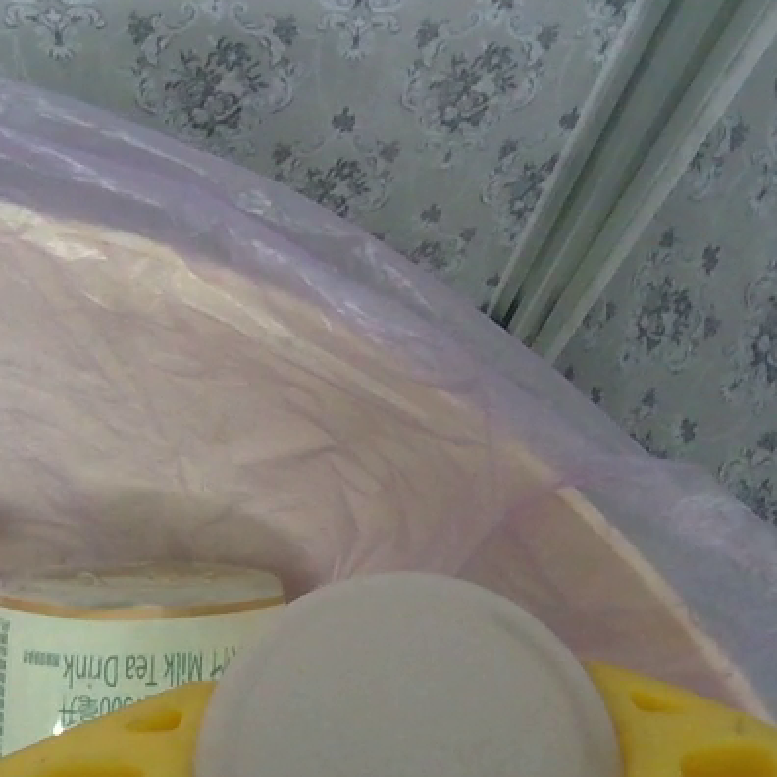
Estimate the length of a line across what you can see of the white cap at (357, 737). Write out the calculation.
True span ≈ 3.8 cm
Endpoints: (199, 737), (615, 737)
Span in the image = 615 - 199 = 416 px
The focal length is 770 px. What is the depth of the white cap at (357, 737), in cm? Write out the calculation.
Distance from the camera = focal length × true span / span in the image = 770 × 3.8 / 416 = 7.0 cm
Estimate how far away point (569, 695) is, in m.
0.072
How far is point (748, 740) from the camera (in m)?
0.072
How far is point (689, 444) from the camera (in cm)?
39.0
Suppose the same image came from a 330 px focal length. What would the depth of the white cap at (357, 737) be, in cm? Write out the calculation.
Distance from the camera = focal length × true span / span in the image = 330 × 3.8 / 416 = 3.0 cm
